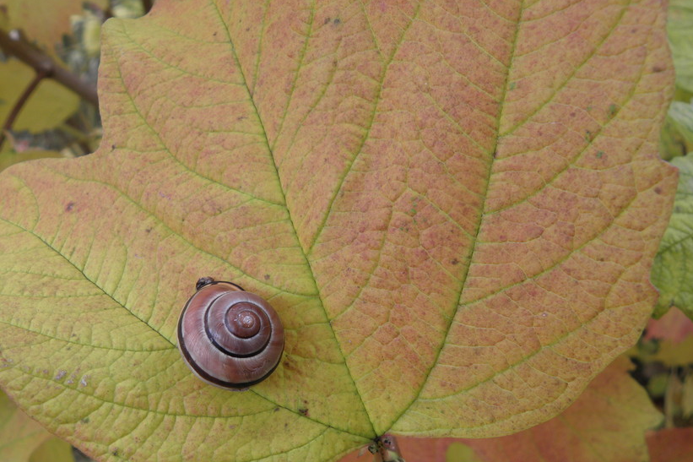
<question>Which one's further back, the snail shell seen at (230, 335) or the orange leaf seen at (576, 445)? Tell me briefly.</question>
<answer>It's the orange leaf.</answer>
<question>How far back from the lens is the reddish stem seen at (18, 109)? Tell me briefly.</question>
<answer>The reddish stem seen at (18, 109) sits about 24 centimetres away.</answer>
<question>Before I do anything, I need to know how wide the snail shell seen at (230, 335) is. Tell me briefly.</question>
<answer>Approximately 2 centimetres.</answer>
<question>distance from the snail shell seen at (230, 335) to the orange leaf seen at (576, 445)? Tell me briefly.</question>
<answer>I get 11 centimetres.</answer>
